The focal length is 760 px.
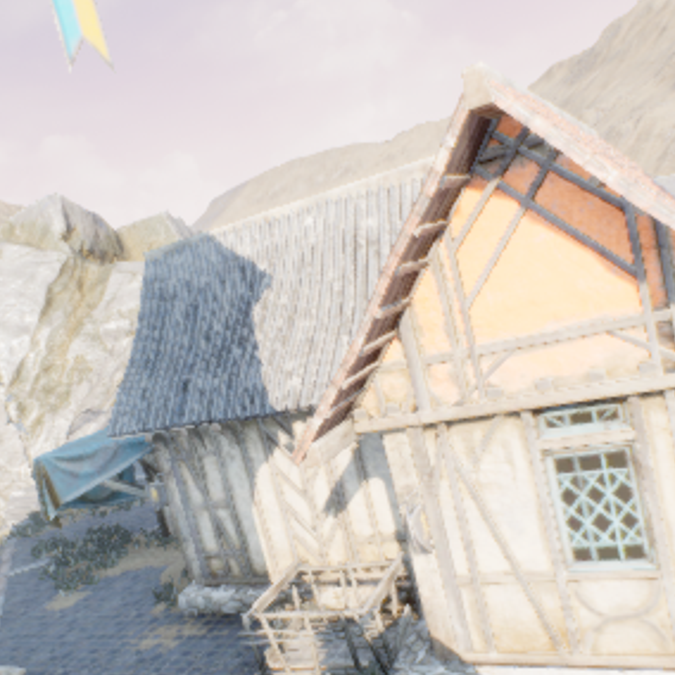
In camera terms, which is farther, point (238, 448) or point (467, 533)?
point (238, 448)

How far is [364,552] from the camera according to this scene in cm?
1167

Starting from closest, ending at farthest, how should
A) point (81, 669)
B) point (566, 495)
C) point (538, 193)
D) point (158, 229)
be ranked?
point (538, 193) → point (566, 495) → point (81, 669) → point (158, 229)

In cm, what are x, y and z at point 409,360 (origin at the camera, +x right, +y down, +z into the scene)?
(72, 27, 813)

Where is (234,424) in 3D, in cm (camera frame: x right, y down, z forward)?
(-172, 145, 1221)

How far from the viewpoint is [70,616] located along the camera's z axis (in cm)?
1401

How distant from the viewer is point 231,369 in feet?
40.1

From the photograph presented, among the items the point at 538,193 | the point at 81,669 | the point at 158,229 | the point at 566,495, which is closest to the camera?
the point at 538,193

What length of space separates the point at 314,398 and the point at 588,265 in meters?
4.72

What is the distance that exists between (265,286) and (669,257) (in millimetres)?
7115

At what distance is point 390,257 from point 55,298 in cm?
3124

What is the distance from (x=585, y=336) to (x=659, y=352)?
0.64 meters

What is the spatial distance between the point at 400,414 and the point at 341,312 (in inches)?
154

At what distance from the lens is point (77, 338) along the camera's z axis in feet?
111

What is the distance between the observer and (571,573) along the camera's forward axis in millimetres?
8051

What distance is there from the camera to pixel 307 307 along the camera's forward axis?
12.2 metres

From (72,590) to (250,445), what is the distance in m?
6.39

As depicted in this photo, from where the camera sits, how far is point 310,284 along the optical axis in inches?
491

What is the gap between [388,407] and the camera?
27.2 ft

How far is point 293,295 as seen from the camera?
41.1ft

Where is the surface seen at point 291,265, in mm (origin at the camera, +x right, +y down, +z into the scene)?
(-831, -1154, 12876)

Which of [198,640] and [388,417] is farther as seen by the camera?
[198,640]

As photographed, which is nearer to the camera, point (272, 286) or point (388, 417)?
point (388, 417)
